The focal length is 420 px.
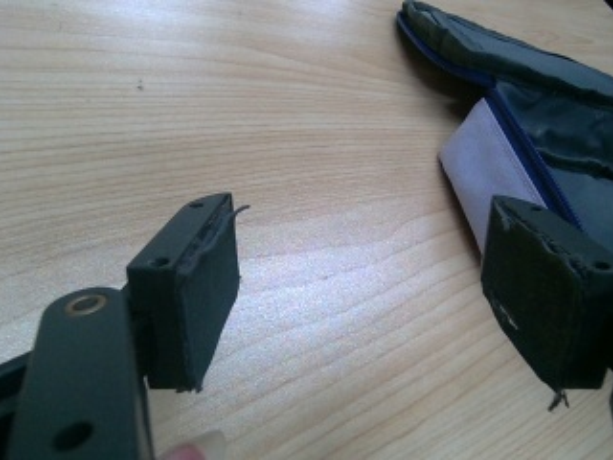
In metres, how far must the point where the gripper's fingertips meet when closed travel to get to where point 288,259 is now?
0.050

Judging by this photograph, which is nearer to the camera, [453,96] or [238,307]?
[238,307]

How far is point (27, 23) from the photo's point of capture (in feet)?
0.541

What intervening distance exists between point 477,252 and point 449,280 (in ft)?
0.088

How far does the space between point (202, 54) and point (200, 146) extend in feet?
0.178

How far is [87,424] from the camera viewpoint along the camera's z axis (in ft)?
0.165

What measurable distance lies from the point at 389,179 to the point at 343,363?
9.1cm

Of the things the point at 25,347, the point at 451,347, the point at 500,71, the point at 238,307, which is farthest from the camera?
the point at 500,71

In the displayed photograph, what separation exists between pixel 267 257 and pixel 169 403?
0.181ft

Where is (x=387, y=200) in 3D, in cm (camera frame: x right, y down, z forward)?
(3.7, -1.3, 18.4)

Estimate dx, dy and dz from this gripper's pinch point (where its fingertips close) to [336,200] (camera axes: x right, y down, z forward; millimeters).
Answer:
(0, -8, 66)

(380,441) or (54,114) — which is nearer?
(380,441)

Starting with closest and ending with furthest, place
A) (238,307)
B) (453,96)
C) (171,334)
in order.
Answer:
(171,334)
(238,307)
(453,96)

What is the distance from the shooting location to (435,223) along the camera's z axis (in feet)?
0.615

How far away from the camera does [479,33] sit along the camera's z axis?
0.277m

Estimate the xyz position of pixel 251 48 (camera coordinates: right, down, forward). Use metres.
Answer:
(-0.026, -0.088, 0.204)

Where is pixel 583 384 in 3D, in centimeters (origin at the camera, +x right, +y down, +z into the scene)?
(5.2, 2.9, 7.4)

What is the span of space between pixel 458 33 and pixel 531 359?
20.6 centimetres

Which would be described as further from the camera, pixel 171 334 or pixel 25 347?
pixel 25 347

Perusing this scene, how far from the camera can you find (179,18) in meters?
0.197

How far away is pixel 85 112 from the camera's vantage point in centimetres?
15.3

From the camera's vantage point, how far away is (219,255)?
9.1 cm

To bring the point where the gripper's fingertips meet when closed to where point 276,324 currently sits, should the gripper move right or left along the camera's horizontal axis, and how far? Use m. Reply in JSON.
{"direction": "left", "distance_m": 0.022}

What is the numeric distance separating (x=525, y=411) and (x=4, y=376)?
16.3 centimetres

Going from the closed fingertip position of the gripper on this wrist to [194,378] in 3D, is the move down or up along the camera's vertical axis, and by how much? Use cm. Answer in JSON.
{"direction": "down", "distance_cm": 3.2}

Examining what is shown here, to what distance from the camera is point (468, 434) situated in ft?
0.459

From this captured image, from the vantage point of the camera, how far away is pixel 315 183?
0.175m
